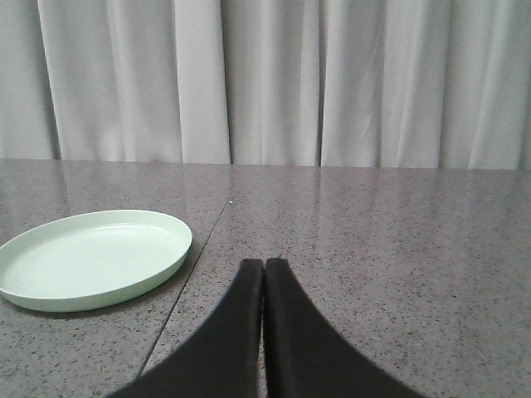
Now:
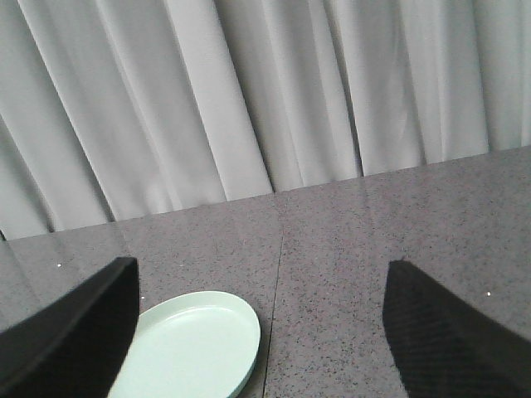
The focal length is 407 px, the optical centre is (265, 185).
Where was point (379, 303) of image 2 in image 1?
[314, 245]
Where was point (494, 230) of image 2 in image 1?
[431, 214]
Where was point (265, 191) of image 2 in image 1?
[222, 161]
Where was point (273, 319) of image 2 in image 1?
[206, 244]
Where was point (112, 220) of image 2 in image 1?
[58, 158]
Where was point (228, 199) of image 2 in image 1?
[184, 161]
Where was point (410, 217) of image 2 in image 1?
[357, 197]
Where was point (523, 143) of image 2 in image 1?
[469, 166]
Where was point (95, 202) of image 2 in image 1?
[45, 135]
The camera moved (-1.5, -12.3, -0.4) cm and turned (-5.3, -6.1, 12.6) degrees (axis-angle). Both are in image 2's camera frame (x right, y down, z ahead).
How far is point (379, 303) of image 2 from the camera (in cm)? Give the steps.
In image 1: (314, 245)
Lens distortion: small
With the camera's turn undone = (314, 245) rotated by (5.3, 6.1, -12.6) degrees = (366, 191)
Shift in y = 191 − 303 = -112 px
Pixels from centre = 191 − 185 = 6 px
Depth = (focal length × move down − pixels from centre × move ahead) / shift = (407 × (-12.3) − 6 × (-0.4)) / (-112) = (-5006.1 − (-2.4)) / (-112) = -5003.7 / (-112) = 44.7 cm
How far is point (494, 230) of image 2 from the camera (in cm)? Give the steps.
In image 1: (431, 214)
Lens distortion: small
With the camera's turn undone = (431, 214) rotated by (5.3, 6.1, -12.6) degrees = (482, 133)
Shift in y = 133 − 230 = -97 px
Pixels from centre = 133 − 185 = -52 px
Depth = (focal length × move down − pixels from centre × move ahead) / shift = (407 × (-12.3) − (-52) × (-0.4)) / (-97) = (-5006.1 − 20.8) / (-97) = -5026.9 / (-97) = 51.8 cm
